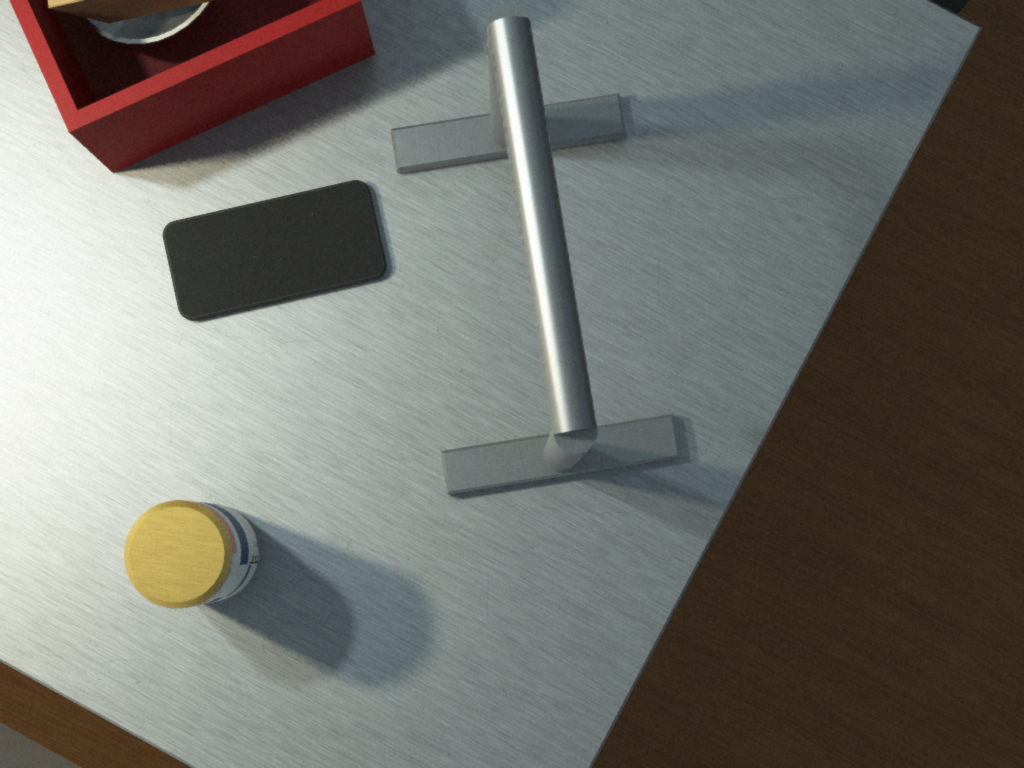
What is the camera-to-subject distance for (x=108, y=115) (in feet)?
3.50

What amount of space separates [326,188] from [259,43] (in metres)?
0.14

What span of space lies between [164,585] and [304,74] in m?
0.36

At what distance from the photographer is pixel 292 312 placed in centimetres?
117.6

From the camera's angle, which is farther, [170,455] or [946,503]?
[946,503]

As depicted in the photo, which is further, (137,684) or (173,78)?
(137,684)

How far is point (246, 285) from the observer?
3.835ft

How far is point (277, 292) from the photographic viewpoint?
1.17 metres

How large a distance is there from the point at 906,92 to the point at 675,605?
391 millimetres

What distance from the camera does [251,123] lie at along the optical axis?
46.74 inches

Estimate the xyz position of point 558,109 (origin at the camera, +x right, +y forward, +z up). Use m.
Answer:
(0.032, 1.177, 0.189)

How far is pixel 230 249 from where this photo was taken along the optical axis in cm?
117.1

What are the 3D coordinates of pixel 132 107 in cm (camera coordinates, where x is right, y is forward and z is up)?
(-23.8, 107.3, 17.4)

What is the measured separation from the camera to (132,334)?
1.17 m

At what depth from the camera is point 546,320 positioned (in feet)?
2.97

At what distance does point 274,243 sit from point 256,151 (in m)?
0.07

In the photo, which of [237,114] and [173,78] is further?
[237,114]
